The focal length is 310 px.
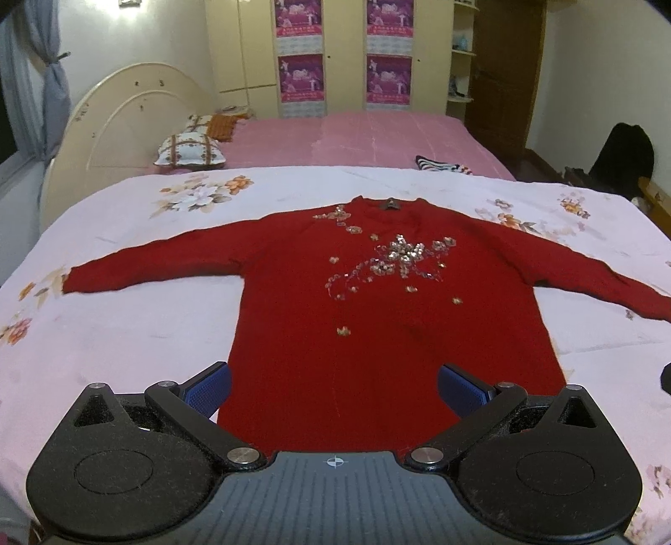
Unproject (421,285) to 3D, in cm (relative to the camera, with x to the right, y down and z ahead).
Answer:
(11.9, -0.8, 43.3)

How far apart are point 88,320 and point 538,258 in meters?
0.763

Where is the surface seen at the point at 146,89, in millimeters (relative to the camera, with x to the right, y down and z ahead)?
(-1106, -1175, 1302)

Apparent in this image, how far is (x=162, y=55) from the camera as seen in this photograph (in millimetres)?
1405

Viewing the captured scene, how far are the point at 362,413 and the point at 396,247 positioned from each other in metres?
0.279

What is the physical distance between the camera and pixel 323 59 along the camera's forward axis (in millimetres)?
2102

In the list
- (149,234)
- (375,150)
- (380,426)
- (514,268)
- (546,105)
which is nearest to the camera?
(380,426)

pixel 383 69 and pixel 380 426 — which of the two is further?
pixel 383 69

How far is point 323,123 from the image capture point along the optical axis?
1.845m

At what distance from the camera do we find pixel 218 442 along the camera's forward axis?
0.219ft

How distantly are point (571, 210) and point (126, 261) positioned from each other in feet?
3.232

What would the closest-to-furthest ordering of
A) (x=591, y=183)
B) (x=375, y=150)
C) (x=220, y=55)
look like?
(x=375, y=150) → (x=591, y=183) → (x=220, y=55)

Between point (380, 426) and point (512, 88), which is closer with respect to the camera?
point (380, 426)

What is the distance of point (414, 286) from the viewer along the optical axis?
1.413 feet

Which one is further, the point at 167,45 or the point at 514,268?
the point at 167,45

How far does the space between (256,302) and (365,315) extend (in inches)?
5.72

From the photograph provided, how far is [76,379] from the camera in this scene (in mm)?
316

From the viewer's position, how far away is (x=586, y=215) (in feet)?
1.921

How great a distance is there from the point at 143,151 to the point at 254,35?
1.482 m

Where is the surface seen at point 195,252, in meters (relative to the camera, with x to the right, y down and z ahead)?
(-0.238, -0.066, 0.490)

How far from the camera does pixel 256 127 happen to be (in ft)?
6.474

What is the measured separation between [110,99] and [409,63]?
224.9 cm

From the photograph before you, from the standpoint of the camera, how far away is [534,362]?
13.00 inches
